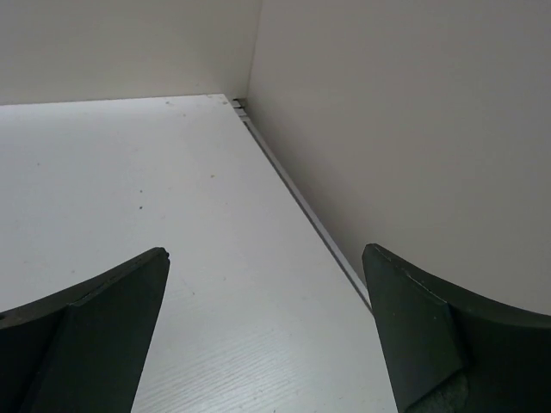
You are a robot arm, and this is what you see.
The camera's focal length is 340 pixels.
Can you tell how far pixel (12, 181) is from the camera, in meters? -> Approximately 0.400 meters
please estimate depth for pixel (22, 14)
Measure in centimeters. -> Approximately 43.5 centimeters
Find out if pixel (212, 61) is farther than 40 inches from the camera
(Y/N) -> N
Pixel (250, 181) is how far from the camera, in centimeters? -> Approximately 49.4 centimeters
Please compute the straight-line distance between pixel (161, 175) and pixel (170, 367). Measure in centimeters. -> Approximately 25.3 centimeters
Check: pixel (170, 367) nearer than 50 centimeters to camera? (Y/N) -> Y
